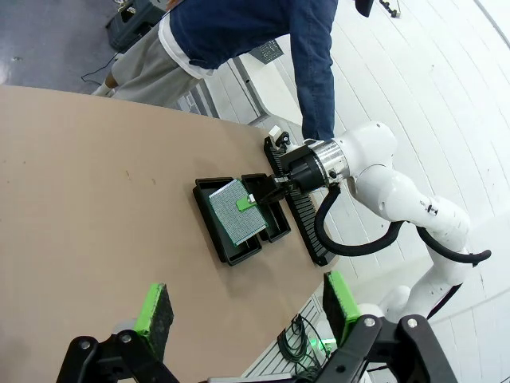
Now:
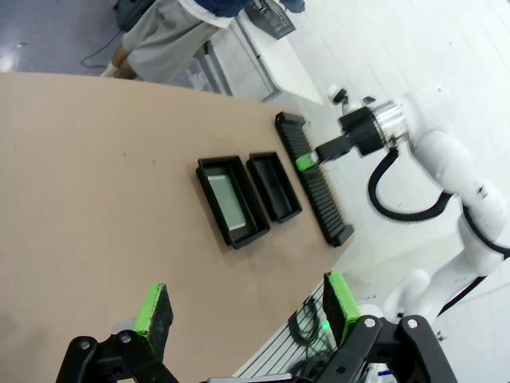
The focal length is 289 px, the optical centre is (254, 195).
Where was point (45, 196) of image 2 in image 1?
[52, 210]
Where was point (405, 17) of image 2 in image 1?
[389, 41]
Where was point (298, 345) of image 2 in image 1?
[287, 362]
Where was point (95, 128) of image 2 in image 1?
[99, 147]
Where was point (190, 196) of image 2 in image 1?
[187, 215]
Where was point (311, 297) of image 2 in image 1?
[299, 315]
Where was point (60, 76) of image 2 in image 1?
[66, 93]
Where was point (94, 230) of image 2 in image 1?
[99, 245]
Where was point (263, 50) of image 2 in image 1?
[252, 75]
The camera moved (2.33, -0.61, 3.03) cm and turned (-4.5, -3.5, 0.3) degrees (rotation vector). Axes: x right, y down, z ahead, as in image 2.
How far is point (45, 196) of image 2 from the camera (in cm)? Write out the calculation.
Same point in image 1: (52, 210)
Lens distortion: too large to triangulate
Depth by eye ≈ 31.3 cm
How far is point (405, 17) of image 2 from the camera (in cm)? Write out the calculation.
Same point in image 1: (389, 41)
Lens distortion: too large to triangulate
Depth by eye ≈ 151.1 cm
